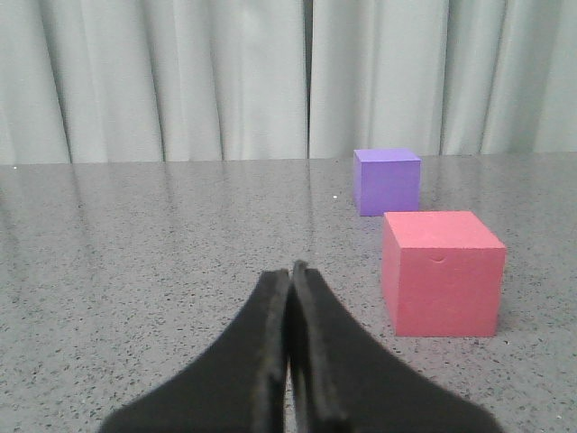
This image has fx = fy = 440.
(1) Do I correct left or right to get aligned with the purple cube at pixel (x=388, y=173)?
(A) right
(B) left
Solution: A
(2) Check whether the pink cube at pixel (x=444, y=259) sits less than 4 inches away from the jaw tips.
(A) No
(B) Yes
Solution: A
(3) By how much should the gripper move forward to bring its tips level with the purple cube at pixel (x=388, y=173)?
(A) 13 inches
(B) 22 inches
Solution: A
